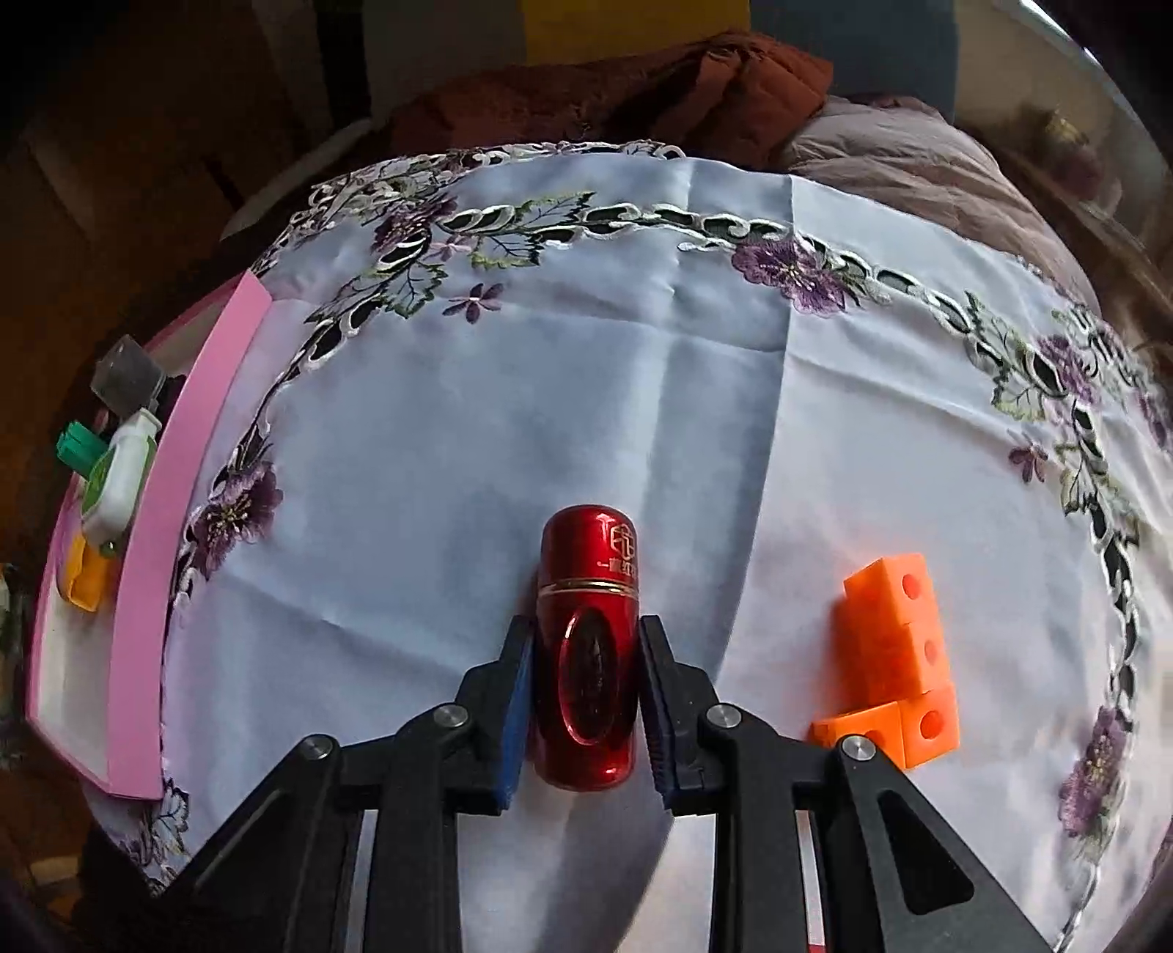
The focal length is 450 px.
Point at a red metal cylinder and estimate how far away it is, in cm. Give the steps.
Location: (588, 577)
Edges: (536, 645), (637, 650)
Size in the image = √((637 − 536)² + (650 − 645)²) = 101 px
Actual size ≈ 2.4 cm
Distance = focal length × actual size ÷ size in the image = 450 × 2.4 ÷ 101 = 10.7 cm
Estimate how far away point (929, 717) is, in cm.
8.2
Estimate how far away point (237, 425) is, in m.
0.176
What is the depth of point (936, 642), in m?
0.091
